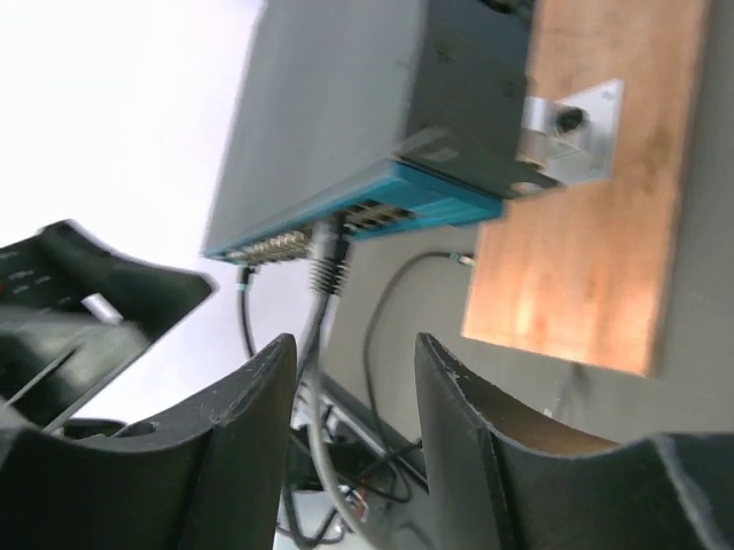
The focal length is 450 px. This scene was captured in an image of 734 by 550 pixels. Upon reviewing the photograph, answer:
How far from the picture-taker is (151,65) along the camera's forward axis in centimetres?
78.7

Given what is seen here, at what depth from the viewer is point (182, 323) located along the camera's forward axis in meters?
0.867

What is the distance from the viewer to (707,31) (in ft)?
1.230

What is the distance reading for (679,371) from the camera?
1.122 feet

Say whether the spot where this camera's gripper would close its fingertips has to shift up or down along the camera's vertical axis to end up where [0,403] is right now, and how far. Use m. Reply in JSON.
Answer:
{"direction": "down", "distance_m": 0.041}

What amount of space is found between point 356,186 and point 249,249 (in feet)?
0.649

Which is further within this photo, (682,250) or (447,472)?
(682,250)

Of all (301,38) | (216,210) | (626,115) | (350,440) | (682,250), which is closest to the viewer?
(301,38)

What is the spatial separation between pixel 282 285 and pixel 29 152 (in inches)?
19.17

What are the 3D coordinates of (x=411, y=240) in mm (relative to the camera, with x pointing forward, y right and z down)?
(718, 70, -62)

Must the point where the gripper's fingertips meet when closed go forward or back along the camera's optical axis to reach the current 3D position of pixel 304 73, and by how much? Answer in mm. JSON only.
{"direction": "forward", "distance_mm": 96}

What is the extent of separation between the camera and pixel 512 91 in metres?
0.137

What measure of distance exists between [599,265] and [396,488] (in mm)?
404

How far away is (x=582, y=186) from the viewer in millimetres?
441

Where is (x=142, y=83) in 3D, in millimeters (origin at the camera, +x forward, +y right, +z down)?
(784, -395, -345)

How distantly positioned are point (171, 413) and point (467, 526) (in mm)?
56

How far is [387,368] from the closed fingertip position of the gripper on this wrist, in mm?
570

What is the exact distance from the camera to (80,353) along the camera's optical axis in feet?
0.727

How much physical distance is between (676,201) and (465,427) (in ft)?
1.253

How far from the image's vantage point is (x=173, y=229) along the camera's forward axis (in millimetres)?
837

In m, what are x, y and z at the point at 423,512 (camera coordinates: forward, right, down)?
(0.558, 0.071, 0.293)

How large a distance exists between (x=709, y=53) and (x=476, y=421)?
0.448m

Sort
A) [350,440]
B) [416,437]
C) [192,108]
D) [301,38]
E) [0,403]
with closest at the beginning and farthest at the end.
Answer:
[0,403] → [301,38] → [416,437] → [350,440] → [192,108]

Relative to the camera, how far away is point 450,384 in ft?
0.321

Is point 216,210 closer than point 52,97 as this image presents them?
Yes

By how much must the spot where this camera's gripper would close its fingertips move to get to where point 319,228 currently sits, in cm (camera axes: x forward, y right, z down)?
(4.6, -1.7, -4.2)

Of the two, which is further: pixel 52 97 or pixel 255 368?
pixel 52 97
